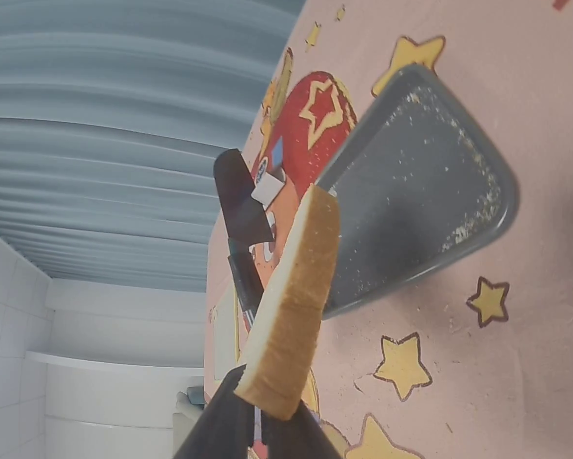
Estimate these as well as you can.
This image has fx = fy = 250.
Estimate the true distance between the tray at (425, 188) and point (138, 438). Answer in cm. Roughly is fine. 432 centimetres.
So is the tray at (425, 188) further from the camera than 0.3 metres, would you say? Nope.
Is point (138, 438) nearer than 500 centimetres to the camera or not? Yep.
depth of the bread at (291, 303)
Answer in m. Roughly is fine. 0.06 metres.
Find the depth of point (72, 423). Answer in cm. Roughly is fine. 215 centimetres.
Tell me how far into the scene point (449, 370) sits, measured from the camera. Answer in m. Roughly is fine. 0.10 metres.
